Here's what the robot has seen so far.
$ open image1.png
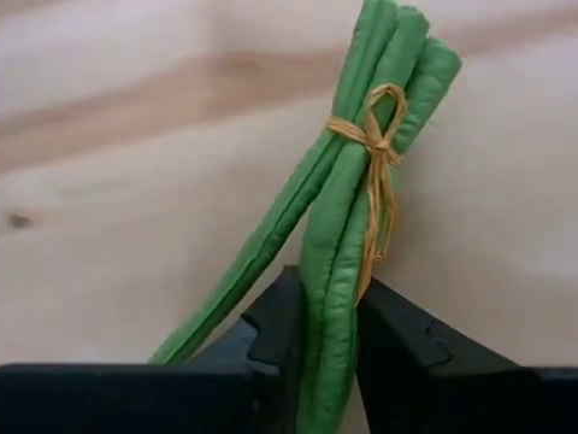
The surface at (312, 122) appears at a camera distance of 0.110 m.
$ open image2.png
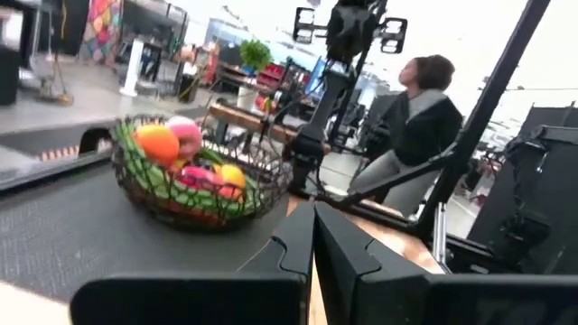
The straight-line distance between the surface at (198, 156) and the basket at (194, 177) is 0.181 m.
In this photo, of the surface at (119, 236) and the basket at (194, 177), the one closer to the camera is the surface at (119, 236).
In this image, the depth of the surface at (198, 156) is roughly 0.622 m.
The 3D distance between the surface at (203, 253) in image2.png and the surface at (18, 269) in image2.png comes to 0.193 m.
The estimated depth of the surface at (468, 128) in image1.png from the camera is 0.102 m.
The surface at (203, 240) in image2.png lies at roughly 0.437 m from the camera.
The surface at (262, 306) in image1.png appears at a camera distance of 0.080 m.
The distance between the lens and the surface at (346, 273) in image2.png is 0.065 m.
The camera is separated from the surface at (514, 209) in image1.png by 0.097 m.
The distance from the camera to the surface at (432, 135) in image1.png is 0.104 m.
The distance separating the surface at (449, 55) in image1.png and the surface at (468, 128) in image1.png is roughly 0.021 m.
